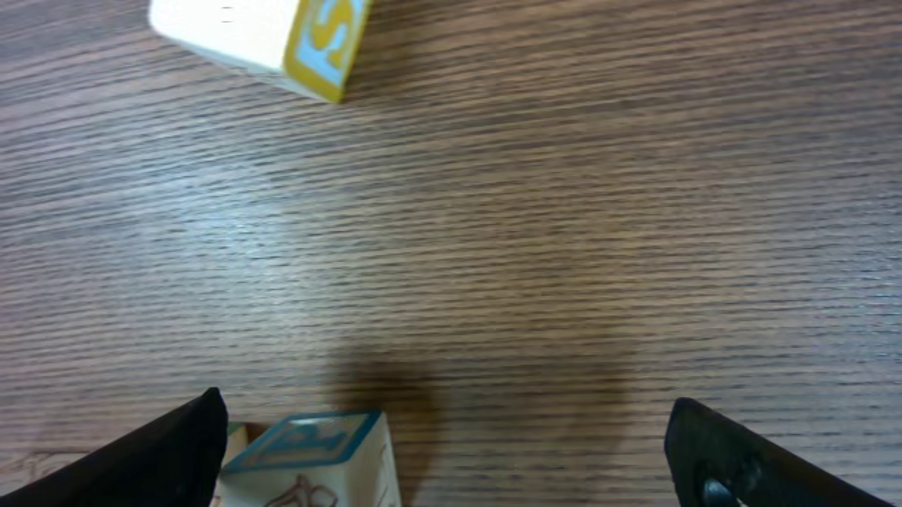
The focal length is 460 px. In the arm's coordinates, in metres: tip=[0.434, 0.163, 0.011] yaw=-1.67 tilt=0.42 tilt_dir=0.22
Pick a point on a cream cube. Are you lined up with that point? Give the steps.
Cream cube: pixel (286, 41)
Spot straight below the gripper: (458, 386)
Gap right in the image: about -0.030 m
Gap up in the image: about 0.075 m
Image right, in the arm's axes = (cos(yaw), sin(yaw)) = (cos(-1.67), sin(-1.67)) = (-0.099, -0.995)
Image up, in the arm's axes = (-sin(yaw), cos(yaw)) = (0.995, -0.099)
Move = gap right * image right + gap up * image up = -0.030 * (-0.099, -0.995) + 0.075 * (0.995, -0.099) = (0.078, 0.022) m
New position = tip + move = (0.434, 0.163) + (0.078, 0.022) = (0.512, 0.185) m
Distance to move = sqrt(0.078^2 + 0.022^2) = 0.081 m
Lined up (within 0.02 m)? 0.081 >= 0.02, so no
